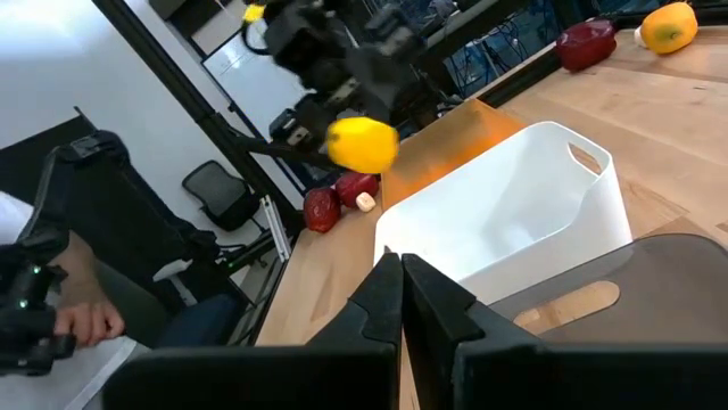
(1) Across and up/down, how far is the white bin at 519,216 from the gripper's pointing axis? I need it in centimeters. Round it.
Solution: right by 14cm, down by 9cm
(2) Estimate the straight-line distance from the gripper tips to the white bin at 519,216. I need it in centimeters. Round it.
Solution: 31cm
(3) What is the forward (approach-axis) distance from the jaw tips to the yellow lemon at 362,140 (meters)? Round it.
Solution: 0.21m
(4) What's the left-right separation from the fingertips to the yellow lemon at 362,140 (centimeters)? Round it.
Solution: left by 2cm
